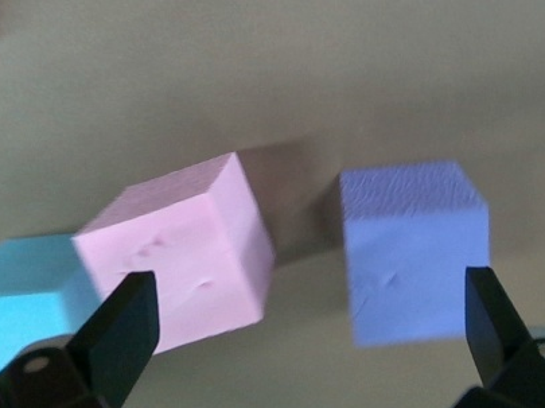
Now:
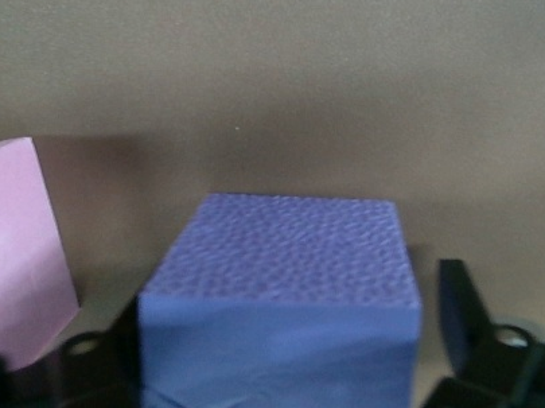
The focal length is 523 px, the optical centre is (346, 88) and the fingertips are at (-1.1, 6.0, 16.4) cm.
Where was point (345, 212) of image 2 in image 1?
[428, 170]
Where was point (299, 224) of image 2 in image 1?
[405, 179]
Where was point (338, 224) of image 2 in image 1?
[427, 177]
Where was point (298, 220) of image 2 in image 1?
[403, 177]
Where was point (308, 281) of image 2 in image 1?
[425, 205]
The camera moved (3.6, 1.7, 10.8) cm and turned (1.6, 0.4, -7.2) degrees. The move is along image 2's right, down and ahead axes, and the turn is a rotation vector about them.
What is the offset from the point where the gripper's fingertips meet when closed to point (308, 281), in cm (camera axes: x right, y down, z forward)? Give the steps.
Same point in image 1: (425, 205)
Lens distortion: small
Corrected for the turn = (425, 205) rotated by (-1.6, -0.4, 7.2) degrees = (406, 229)
Disparity in x = 406 - 308 = 98 px
Pixels from centre = 406 - 346 = 60 px
Depth = (focal length · move right - pixels from centre · move ahead) / disparity = (523 · 3.6 - 60 · 10.8) / 98 = (1882.8 - 648) / 98 = 1234.8 / 98 = 12.6 cm
Right of the camera = (x - centre x) · depth / focal length = (308 - 346) · 12.6 / 523 = -0.9 cm
Down from the camera = (y - centre y) · depth / focal length = (281 - 88) · 12.6 / 523 = 4.6 cm
From the fingertips = (right, down, depth) - fingertips = (-0.9, 4.6, 12.6) - (-1.1, 6.0, 16.4) = (0.2, -1.4, -3.8) cm
Between the fingers? maybe
